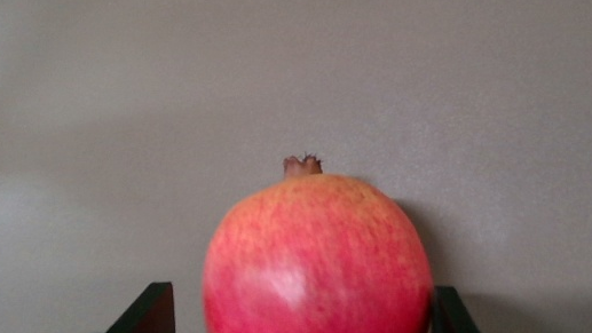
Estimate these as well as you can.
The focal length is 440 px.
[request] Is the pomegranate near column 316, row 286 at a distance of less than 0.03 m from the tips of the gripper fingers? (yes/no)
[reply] no
